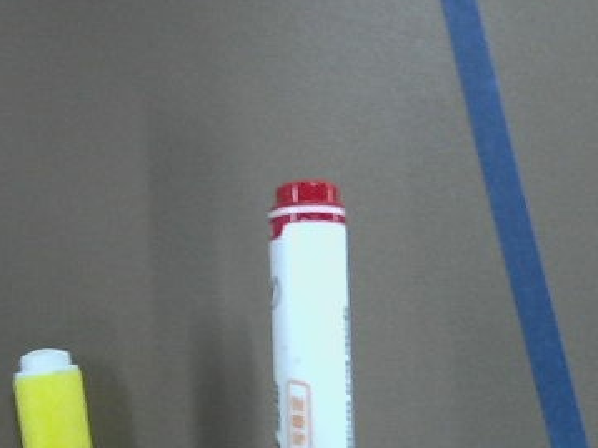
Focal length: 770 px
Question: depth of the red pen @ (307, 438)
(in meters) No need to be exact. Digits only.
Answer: 0.13

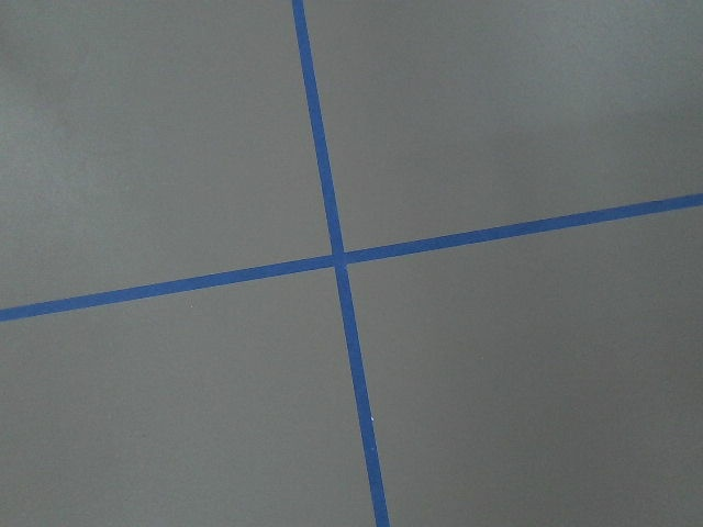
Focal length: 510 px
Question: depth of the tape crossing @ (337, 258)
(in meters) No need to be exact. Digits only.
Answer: 0.42

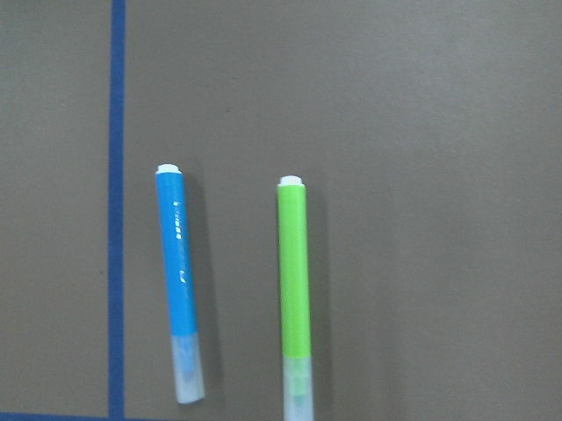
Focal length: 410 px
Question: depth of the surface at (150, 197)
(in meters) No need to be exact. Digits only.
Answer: 0.25

